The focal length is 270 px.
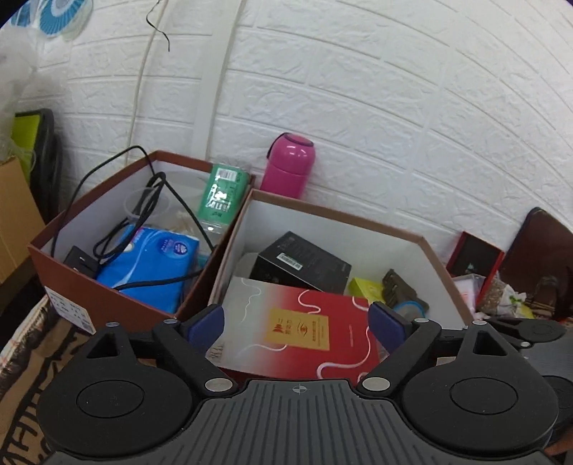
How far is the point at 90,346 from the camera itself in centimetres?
6.5

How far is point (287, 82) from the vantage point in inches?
13.66

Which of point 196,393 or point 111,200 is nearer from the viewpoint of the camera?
point 196,393

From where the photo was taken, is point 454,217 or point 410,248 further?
point 454,217

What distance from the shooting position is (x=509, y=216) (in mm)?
430

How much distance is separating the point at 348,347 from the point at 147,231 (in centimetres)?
25.7

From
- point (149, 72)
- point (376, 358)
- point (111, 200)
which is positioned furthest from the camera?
point (149, 72)

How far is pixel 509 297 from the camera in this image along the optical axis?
14.14 inches

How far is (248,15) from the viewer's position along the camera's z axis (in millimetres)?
287

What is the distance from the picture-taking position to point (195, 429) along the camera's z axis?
42mm

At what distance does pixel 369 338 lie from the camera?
0.709 ft

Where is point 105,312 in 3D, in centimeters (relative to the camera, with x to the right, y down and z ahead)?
(-16.8, 6.1, 18.4)

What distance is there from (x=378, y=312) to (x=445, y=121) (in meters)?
0.38

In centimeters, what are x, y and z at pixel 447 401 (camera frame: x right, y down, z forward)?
(3.5, 3.7, 4.7)

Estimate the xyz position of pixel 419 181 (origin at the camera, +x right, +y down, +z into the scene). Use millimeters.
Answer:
(209, -105, 415)

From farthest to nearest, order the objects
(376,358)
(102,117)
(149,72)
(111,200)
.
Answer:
(102,117) → (149,72) → (111,200) → (376,358)

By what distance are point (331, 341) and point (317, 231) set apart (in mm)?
187

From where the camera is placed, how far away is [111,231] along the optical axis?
0.29m

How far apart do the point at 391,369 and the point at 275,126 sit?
390mm

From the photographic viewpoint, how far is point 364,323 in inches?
9.07

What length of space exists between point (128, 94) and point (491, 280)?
72.4 cm

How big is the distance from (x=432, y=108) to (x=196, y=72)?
378mm
